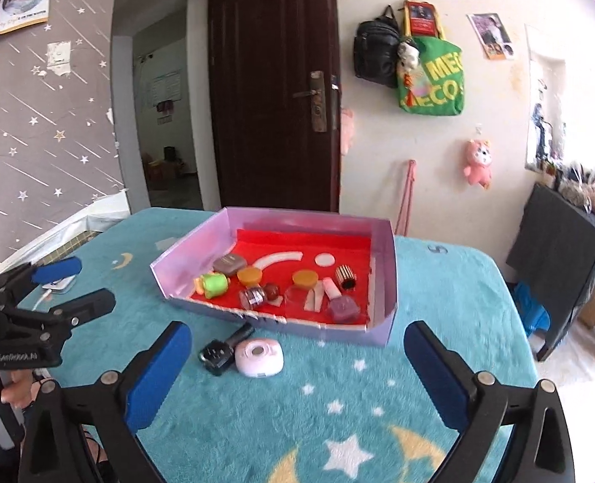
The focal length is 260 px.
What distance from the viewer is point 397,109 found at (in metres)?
1.084

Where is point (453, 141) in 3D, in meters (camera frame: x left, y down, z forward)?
(-0.779, -0.505, 1.054)

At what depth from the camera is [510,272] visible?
4.041 ft

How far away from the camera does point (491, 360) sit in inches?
8.69

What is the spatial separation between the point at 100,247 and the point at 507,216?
5.870 ft

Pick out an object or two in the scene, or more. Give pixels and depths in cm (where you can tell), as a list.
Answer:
- white charger puck (58,285)
- nail polish bottle (343,309): 30.3 cm
- pink-walled tray (186,260): 38.3 cm

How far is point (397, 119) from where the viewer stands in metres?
1.111

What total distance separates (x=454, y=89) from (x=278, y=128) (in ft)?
2.715

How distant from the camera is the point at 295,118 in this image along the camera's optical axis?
102.1 centimetres

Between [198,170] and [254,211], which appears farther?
[198,170]

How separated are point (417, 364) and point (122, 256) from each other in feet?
1.898

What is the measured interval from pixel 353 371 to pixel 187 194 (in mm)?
3606

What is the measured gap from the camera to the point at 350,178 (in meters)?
1.347

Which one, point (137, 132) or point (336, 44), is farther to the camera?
point (137, 132)

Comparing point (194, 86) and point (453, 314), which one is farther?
point (194, 86)

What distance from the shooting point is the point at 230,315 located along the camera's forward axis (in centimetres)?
29.1

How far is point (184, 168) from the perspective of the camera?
4.070 m

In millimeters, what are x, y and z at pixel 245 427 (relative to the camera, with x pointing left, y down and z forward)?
(48, 172, 190)
